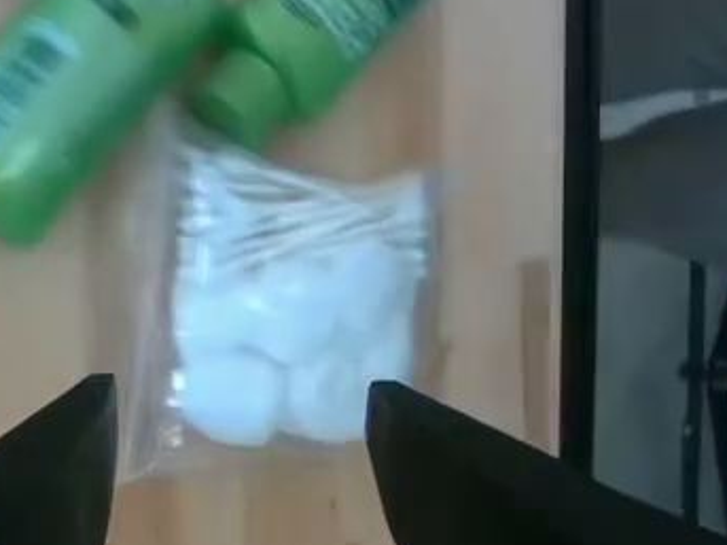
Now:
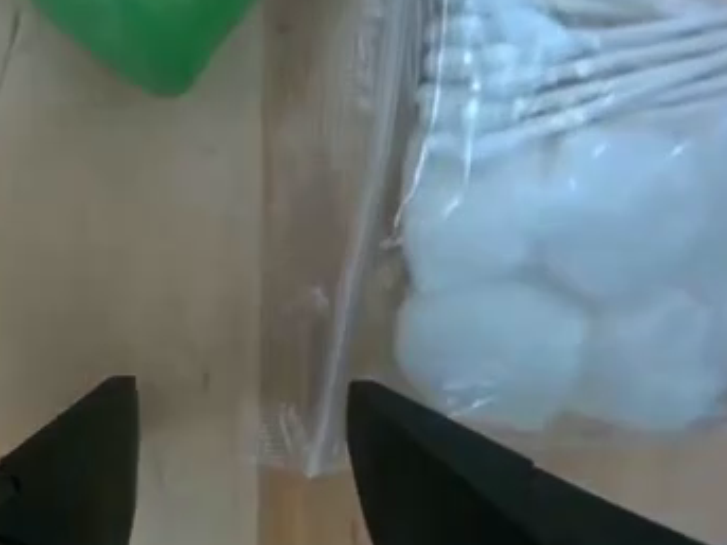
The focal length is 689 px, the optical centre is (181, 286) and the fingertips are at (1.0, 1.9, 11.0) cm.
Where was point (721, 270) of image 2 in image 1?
[356, 340]
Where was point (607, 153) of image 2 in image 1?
[287, 275]
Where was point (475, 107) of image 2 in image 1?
[207, 250]
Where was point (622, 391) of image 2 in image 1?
[309, 418]
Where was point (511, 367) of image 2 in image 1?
[241, 406]
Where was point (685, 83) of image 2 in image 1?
[329, 234]
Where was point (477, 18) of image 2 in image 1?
[205, 197]
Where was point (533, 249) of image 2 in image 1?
[248, 333]
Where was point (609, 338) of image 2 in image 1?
[298, 386]
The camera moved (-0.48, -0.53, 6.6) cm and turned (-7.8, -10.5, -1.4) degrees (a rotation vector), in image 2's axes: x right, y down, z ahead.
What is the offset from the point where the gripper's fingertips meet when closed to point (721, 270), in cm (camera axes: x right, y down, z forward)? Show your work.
Match in image 1: (356, 340)
Lens distortion: small
Without the rotation = (356, 340) rotated by (7.8, 10.5, 1.4) degrees = (498, 252)
Shift in x = 498 - 721 = -223 px
Pixels from centre = 498 - 181 = 317 px
Depth = (focal length * move right - pixels from centre * move ahead) / shift = (689 * (-0.48) - 317 * 6.6) / (-223) = (-330.72 - 2092.2) / (-223) = -2422.92 / (-223) = 10.9 cm
Right of the camera ≈ 8.7 cm
Down from the camera ≈ -0.3 cm
From the fingertips = (right, down, depth) - fingertips = (8.7, -0.3, 10.9) - (1.0, 1.9, 11.0) = (7.7, -2.2, -0.1) cm
Would the fingertips close on that exact spot? no
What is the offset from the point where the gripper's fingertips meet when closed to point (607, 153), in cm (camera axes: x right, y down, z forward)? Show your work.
Match in image 1: (287, 275)
Lens distortion: small
Without the rotation = (287, 275) rotated by (7.8, 10.5, 1.4) degrees = (425, 182)
Shift in x = 425 - 607 = -182 px
Pixels from centre = 425 - 181 = 244 px
Depth = (focal length * move right - pixels from centre * move ahead) / shift = (689 * (-0.48) - 244 * 6.6) / (-182) = (-330.72 - 1610.4) / (-182) = -1941.12 / (-182) = 10.7 cm
Right of the camera = (x - centre x) * depth / focal length = (607 - 181) * 10.7 / 689 = 6.6 cm
Down from the camera = (y - centre y) * depth / focal length = (153 - 286) * 10.7 / 689 = -2.1 cm
From the fingertips = (right, down, depth) - fingertips = (6.6, -2.1, 10.7) - (1.0, 1.9, 11.0) = (5.6, -4.0, -0.3) cm
Would the fingertips close on that exact spot? no
